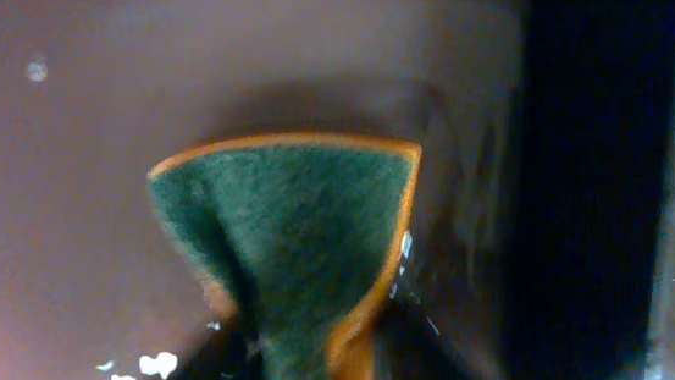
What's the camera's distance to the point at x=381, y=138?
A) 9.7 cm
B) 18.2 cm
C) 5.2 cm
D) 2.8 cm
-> A)
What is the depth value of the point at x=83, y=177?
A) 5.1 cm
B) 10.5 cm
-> B)
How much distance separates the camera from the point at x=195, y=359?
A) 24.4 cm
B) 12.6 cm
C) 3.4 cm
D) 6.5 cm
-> D)
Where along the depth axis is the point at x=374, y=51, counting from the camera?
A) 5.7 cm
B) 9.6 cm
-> B)
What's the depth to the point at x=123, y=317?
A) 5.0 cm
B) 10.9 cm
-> B)
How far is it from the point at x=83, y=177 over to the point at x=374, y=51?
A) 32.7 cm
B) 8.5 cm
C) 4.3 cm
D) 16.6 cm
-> B)
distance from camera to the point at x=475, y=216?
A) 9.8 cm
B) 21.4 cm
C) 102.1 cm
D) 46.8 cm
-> A)
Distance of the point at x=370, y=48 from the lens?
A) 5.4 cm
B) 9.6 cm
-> B)
